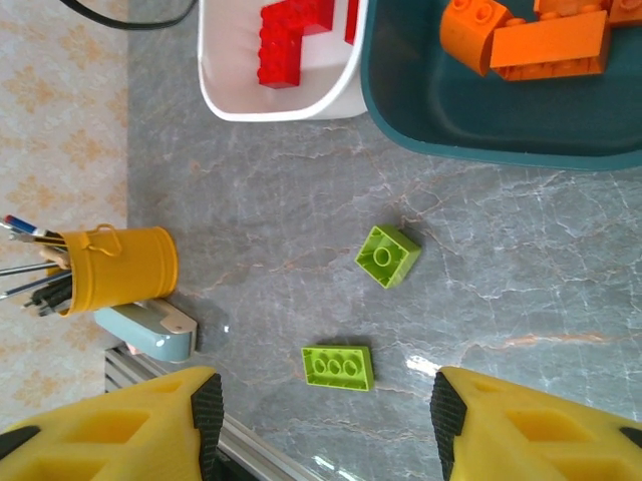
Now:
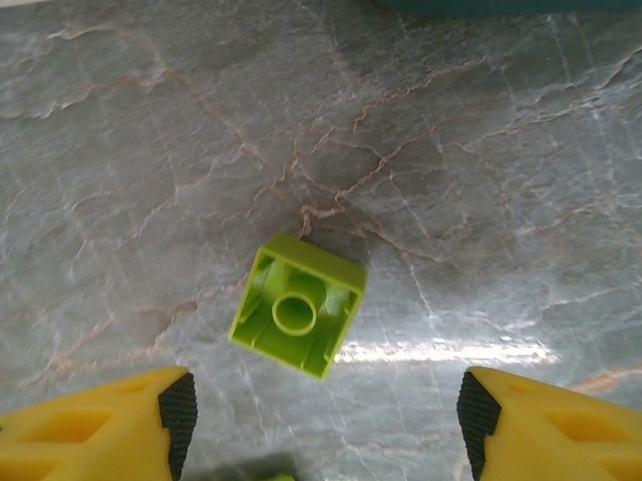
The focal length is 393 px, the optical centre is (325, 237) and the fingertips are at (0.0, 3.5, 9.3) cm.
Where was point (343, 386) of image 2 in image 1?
[403, 307]
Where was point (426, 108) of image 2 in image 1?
[462, 182]
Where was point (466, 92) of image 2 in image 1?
[481, 178]
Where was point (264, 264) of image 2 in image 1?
[375, 234]
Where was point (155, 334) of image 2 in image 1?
[329, 261]
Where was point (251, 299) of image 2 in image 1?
[367, 247]
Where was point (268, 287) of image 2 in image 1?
[375, 244]
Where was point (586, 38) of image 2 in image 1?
[538, 163]
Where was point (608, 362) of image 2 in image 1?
[533, 329]
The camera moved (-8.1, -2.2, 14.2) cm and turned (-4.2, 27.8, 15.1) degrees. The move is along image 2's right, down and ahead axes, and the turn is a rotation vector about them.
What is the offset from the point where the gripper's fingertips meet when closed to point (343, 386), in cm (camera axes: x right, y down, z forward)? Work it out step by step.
In image 1: (403, 307)
Lens distortion: small
Corrected for the turn = (403, 307) rotated by (4.2, -27.8, -15.1) degrees = (223, 281)
Parallax in x = 223 - 343 = -120 px
Pixels from centre = 223 - 325 = -102 px
Depth = (focal length · move right - pixels from centre · move ahead) / parallax = (393 · (-8.1) - (-102) · 14.2) / (-120) = (-3183.3 - (-1448.4)) / (-120) = -1734.9 / (-120) = 14.5 cm
Right of the camera = (x - centre x) · depth / focal length = (343 - 325) · 14.5 / 393 = 0.7 cm
Down from the camera = (y - centre y) · depth / focal length = (386 - 237) · 14.5 / 393 = 5.5 cm
Offset = (right, down, depth) - fingertips = (0.7, 5.5, 14.5) - (0.0, 3.5, 9.3) = (0.7, 2.0, 5.2) cm
Would the fingertips close on that exact spot? no
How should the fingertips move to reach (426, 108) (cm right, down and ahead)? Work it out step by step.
In image 1: (462, 182)
Lens distortion: small
Corrected for the turn = (462, 182) rotated by (4.2, -27.8, -15.1) degrees = (246, 146)
Parallax in x = 246 - 426 = -180 px
Pixels from centre = 246 - 325 = -79 px
Depth = (focal length · move right - pixels from centre · move ahead) / parallax = (393 · (-8.1) - (-79) · 14.2) / (-180) = (-3183.3 - (-1121.8)) / (-180) = -2061.5 / (-180) = 11.5 cm
Right of the camera = (x - centre x) · depth / focal length = (426 - 325) · 11.5 / 393 = 3.0 cm
Down from the camera = (y - centre y) · depth / focal length = (108 - 237) · 11.5 / 393 = -3.8 cm
Offset = (right, down, depth) - fingertips = (3.0, -3.8, 11.5) - (0.0, 3.5, 9.3) = (3.0, -7.3, 2.2) cm
Would the fingertips close on that exact spot? no
